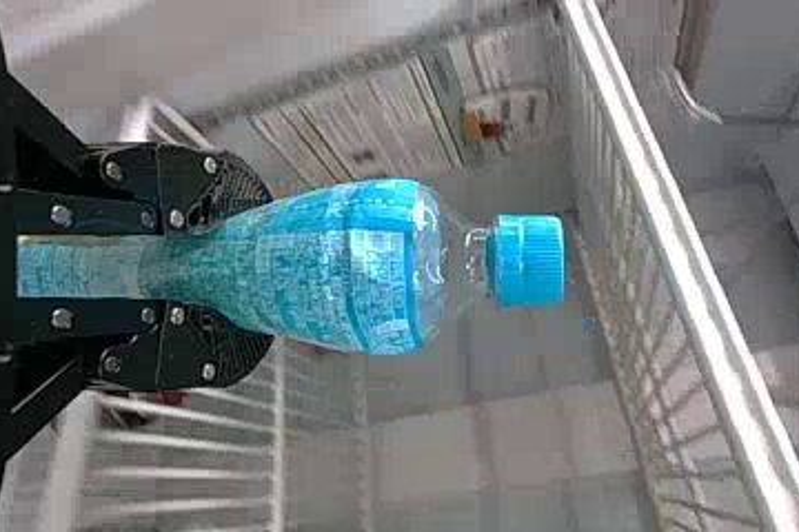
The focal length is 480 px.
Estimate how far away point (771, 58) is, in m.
0.38
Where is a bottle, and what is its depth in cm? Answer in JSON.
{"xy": [338, 269], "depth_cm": 12.0}
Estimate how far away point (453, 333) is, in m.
0.56
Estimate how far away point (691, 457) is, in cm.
27.4
